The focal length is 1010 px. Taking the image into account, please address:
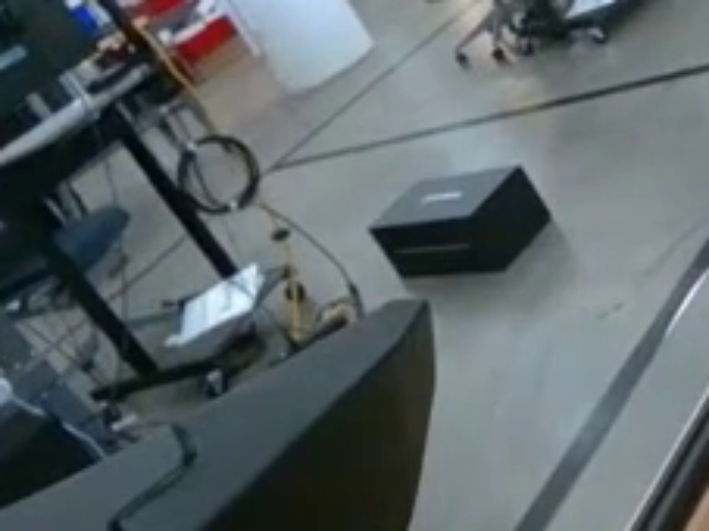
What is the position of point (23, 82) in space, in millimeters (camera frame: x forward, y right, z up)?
(2760, -797, 462)

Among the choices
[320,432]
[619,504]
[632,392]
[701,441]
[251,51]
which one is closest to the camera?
[320,432]

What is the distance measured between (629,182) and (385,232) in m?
0.796

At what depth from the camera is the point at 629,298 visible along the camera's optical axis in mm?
2414

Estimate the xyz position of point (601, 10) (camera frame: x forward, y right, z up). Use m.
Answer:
(4.102, 1.020, 1.066)

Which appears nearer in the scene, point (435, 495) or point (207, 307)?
point (435, 495)

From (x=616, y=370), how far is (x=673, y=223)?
546 mm

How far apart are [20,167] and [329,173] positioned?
1.796m

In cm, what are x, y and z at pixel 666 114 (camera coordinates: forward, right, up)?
(314.4, 99.9, 48.4)

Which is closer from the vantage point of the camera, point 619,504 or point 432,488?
point 619,504

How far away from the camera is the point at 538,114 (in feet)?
12.585

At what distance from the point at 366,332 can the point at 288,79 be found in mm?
4976

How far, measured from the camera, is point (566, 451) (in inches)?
82.86

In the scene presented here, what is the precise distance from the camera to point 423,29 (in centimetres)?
546.2

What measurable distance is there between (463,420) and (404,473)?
2.408 meters

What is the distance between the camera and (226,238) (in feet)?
13.378

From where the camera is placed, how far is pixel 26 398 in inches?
104.77

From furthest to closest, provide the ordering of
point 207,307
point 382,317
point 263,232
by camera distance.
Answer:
1. point 263,232
2. point 207,307
3. point 382,317

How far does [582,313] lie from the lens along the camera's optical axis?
2494 mm

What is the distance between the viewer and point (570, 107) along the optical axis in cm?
373.5

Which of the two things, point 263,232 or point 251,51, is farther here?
point 251,51

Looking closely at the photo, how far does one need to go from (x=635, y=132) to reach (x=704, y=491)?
108.73 inches

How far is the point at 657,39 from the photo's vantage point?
372.0 centimetres
